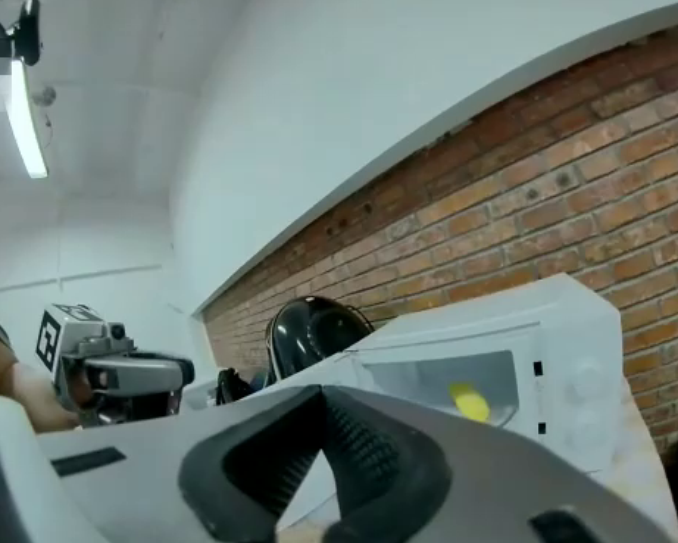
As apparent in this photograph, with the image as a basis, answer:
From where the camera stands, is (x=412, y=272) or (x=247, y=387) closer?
(x=412, y=272)

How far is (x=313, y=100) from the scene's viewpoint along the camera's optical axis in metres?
0.625

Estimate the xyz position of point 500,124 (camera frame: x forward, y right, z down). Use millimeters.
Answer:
(417, 394, -353)

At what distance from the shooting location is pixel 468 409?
0.369 meters

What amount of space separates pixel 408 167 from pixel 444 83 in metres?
0.250

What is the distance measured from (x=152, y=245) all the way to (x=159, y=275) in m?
0.419

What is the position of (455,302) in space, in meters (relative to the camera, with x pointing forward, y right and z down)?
(0.569, 0.316, 0.084)

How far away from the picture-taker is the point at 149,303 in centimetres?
208.7

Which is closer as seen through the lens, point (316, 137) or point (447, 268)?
point (447, 268)

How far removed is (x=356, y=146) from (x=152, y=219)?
10.022ft

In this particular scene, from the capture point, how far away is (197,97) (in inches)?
57.03

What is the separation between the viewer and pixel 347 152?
1.885 ft

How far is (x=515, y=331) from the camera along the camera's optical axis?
0.247 metres

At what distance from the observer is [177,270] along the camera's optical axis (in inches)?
94.42

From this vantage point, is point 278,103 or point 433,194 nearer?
point 433,194

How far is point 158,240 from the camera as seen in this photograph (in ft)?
7.620

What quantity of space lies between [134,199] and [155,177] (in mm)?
515

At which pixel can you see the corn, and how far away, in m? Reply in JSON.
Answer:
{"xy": [469, 405], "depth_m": 0.372}
